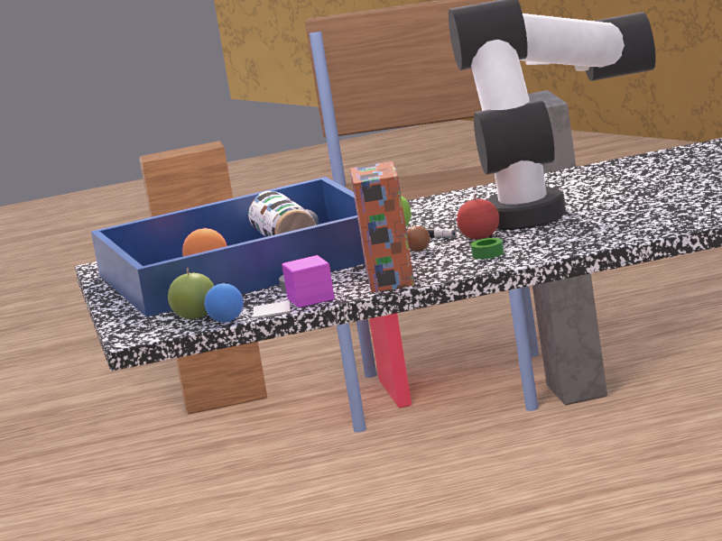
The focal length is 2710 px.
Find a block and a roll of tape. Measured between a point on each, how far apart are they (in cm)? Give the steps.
Block: at (308, 281), depth ≈ 398.2 cm
Roll of tape: at (486, 248), depth ≈ 408.1 cm
Difference across the image ≈ 27.2 cm
Depth difference = 408.1 − 398.2 = 9.9 cm
Straight-line distance = √(difference across the image² + depth difference²) = √(27.2² + 9.9²) = 28.9 cm
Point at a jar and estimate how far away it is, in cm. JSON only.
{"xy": [277, 215], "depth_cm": 424.1}
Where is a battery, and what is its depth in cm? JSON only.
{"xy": [441, 233], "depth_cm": 423.4}
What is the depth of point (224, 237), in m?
4.39
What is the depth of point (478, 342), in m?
6.42
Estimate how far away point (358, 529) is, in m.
5.36
